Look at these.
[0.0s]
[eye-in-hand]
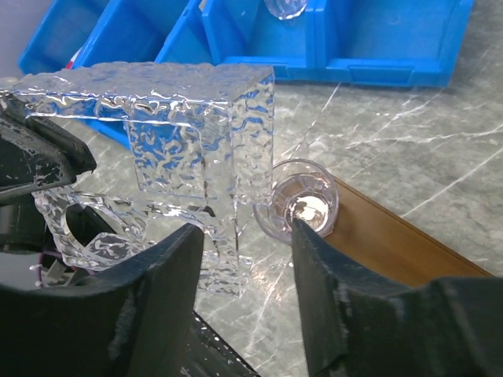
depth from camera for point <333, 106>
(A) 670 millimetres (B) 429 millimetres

B

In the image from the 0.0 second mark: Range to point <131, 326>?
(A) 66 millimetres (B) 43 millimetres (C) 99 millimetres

A

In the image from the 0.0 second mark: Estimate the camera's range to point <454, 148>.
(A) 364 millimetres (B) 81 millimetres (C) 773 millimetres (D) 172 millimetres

A

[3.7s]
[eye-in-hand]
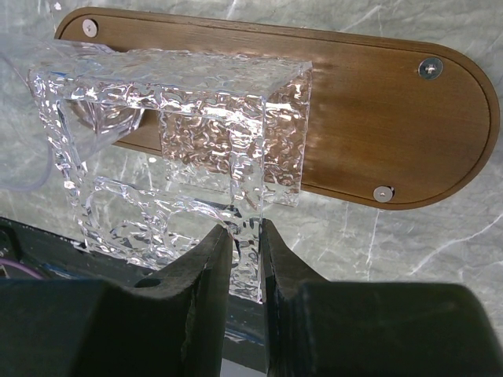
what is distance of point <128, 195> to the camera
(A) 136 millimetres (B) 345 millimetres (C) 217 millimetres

A

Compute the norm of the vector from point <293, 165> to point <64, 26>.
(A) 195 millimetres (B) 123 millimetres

A

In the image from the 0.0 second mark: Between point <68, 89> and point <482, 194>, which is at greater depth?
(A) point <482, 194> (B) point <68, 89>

A

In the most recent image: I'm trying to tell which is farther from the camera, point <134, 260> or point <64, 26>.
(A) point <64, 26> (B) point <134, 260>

A

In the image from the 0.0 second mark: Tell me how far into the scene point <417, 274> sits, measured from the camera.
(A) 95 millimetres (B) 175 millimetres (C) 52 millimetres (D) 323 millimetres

D

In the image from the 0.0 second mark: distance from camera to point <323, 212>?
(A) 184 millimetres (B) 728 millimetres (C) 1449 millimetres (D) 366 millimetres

D

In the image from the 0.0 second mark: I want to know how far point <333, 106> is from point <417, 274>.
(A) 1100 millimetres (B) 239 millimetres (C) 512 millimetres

B

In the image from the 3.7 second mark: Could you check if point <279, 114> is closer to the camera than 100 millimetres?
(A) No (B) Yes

A

